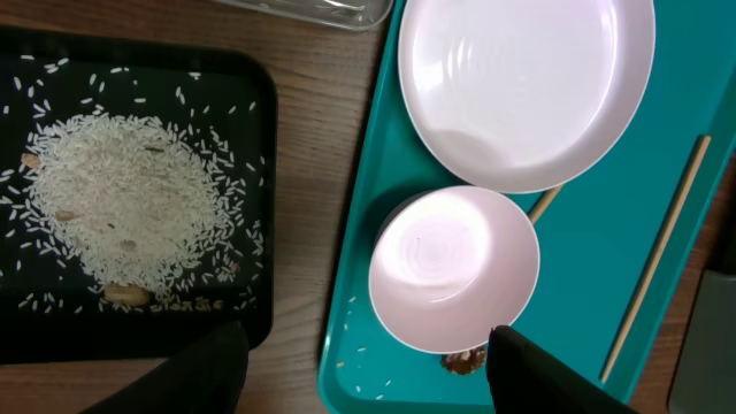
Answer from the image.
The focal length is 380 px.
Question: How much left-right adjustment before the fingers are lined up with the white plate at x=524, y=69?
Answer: I'd say 11.2 cm to the right.

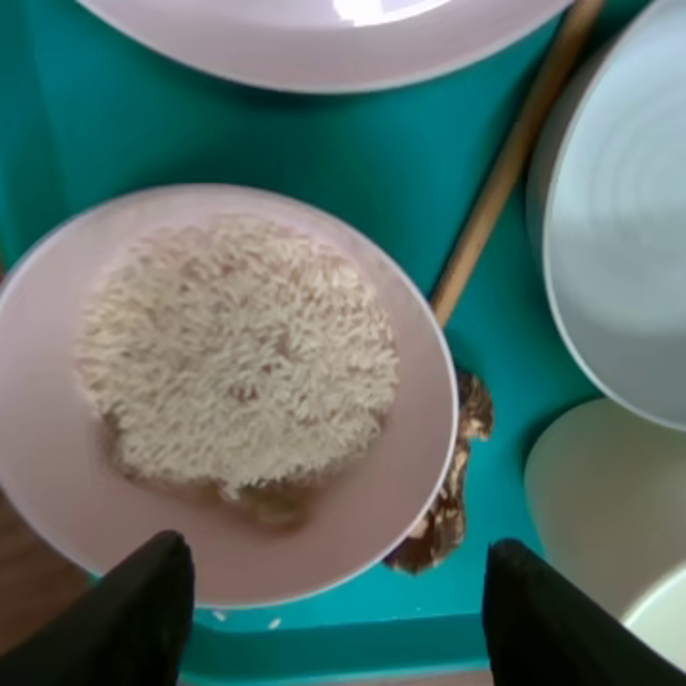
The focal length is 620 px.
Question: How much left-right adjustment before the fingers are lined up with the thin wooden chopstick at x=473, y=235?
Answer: I'd say 4.0 cm to the right.

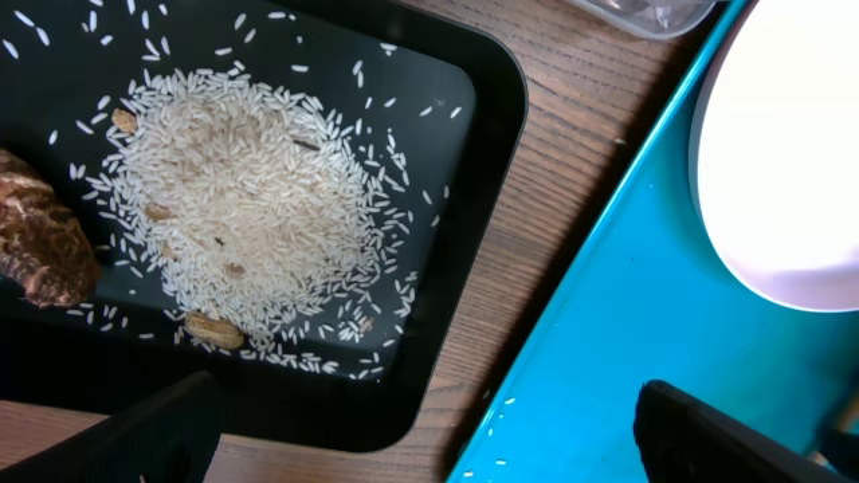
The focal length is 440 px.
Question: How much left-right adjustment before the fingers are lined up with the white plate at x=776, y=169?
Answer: I'd say 16.8 cm to the right.

